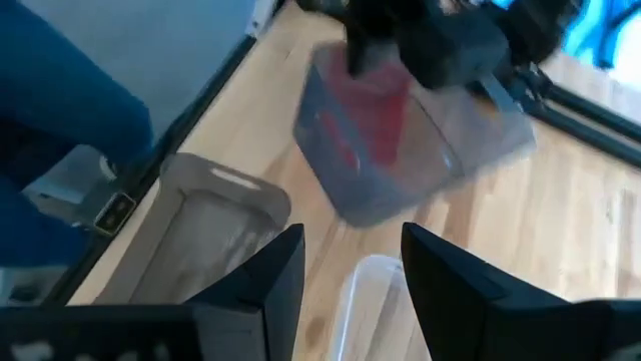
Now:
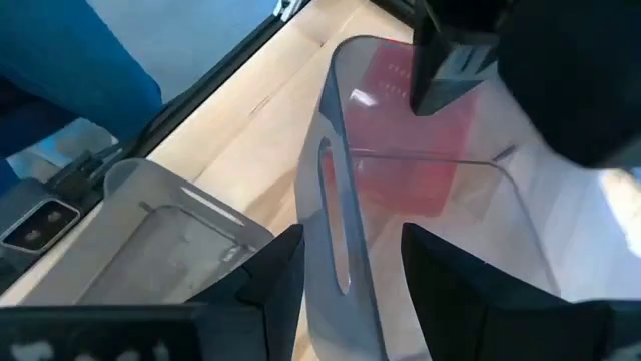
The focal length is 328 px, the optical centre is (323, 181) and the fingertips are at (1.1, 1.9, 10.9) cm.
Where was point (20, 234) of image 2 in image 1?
[104, 219]
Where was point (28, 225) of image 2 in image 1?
[108, 212]
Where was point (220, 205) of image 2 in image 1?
[241, 176]
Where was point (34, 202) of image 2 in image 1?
[109, 195]
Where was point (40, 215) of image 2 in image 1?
[115, 204]
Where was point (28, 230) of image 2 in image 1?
[108, 216]
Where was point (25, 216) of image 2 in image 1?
[106, 205]
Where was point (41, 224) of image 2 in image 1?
[115, 211]
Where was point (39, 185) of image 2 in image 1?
[106, 184]
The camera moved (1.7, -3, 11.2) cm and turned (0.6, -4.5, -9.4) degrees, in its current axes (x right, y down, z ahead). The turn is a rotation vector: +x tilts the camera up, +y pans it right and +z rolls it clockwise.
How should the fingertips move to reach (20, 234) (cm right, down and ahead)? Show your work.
In image 1: (104, 219)
Lens distortion: small
Without the rotation = (104, 219) rotated by (-0.6, 4.5, 9.4) degrees = (136, 188)
Disparity in x = 136 - 20 = 116 px
Pixels from centre = 136 - 323 = -187 px
Depth = (focal length * move right - pixels from centre * move ahead) / disparity = (328 * 1.7 - (-187) * 11.2) / 116 = (557.6 - (-2094.4)) / 116 = 2652 / 116 = 22.9 cm
Right of the camera ≈ -21.4 cm
Down from the camera ≈ 3.7 cm
Offset = (right, down, depth) - fingertips = (-21.4, 3.7, 22.9) - (1.1, 1.9, 10.9) = (-22.5, 1.8, 12.0) cm
Would the fingertips close on that exact spot? no
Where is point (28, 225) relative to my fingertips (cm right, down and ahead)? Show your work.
In image 1: (108, 212)
Lens distortion: small
Without the rotation = (108, 212) rotated by (-0.6, 4.5, 9.4) degrees = (141, 182)
Disparity in x = 141 - 28 = 113 px
Pixels from centre = 141 - 323 = -182 px
Depth = (focal length * move right - pixels from centre * move ahead) / disparity = (328 * 1.7 - (-182) * 11.2) / 113 = (557.6 - (-2038.4)) / 113 = 2596 / 113 = 23.0 cm
Right of the camera ≈ -21.0 cm
Down from the camera ≈ 3.1 cm
Offset = (right, down, depth) - fingertips = (-21.0, 3.1, 23.0) - (1.1, 1.9, 10.9) = (-22.1, 1.2, 12.1) cm
Would the fingertips close on that exact spot? no
